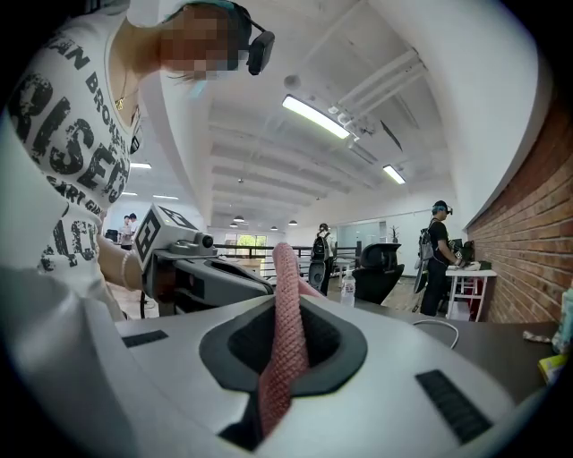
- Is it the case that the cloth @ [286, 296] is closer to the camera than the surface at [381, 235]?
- Yes
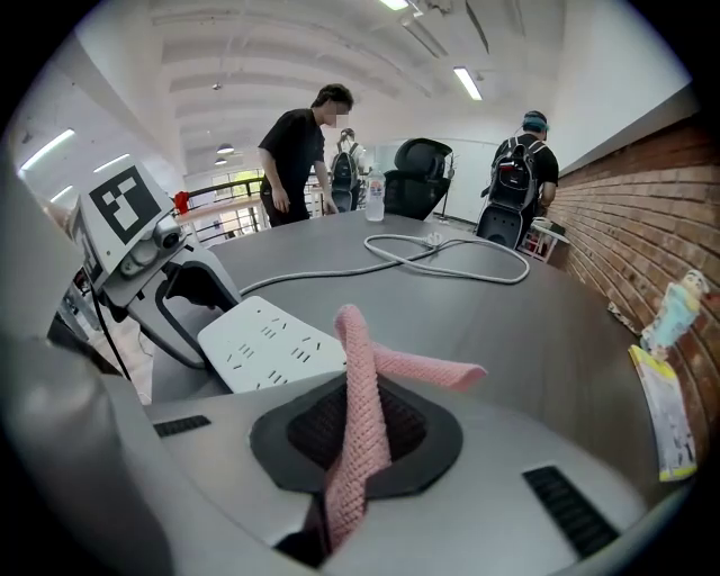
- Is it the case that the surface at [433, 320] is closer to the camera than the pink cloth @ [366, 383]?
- No
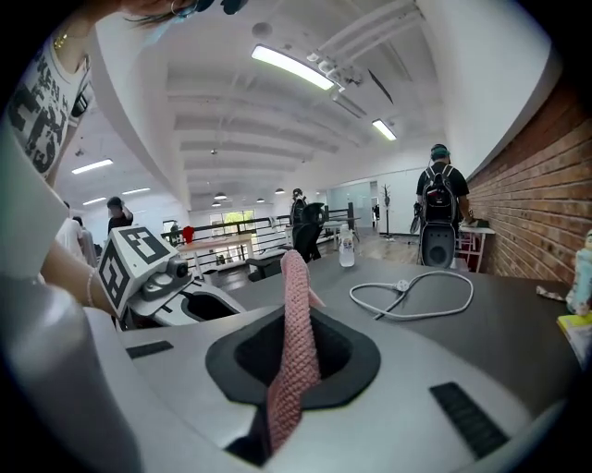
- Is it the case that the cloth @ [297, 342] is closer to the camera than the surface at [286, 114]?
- Yes
